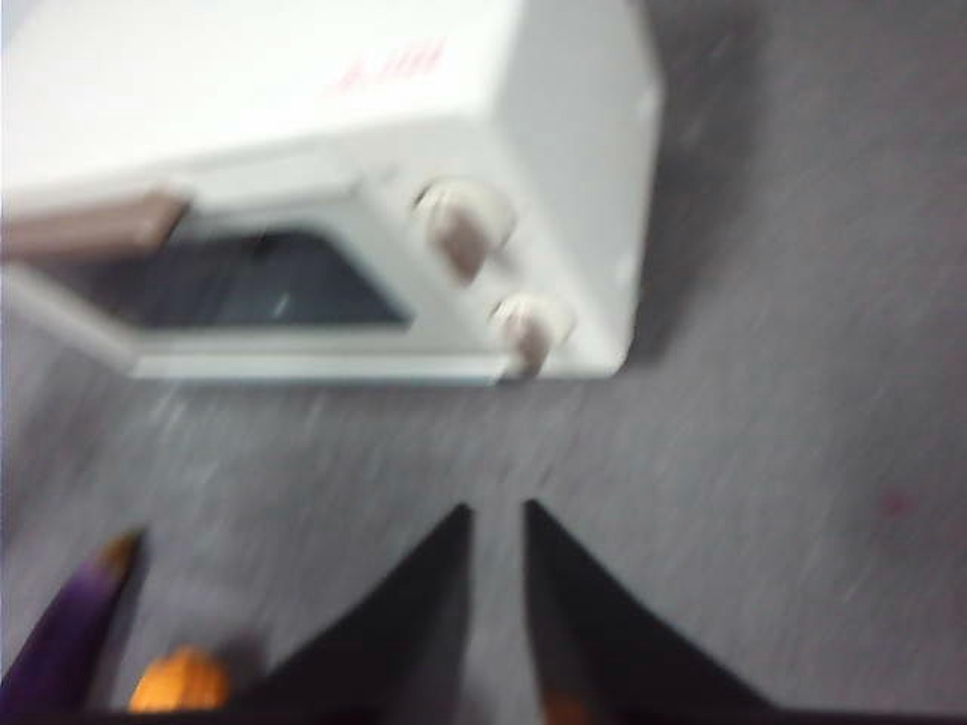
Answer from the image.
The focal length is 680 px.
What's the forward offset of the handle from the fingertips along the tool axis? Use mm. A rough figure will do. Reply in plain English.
165 mm in the pointing direction.
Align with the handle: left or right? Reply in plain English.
For the handle, it's left.
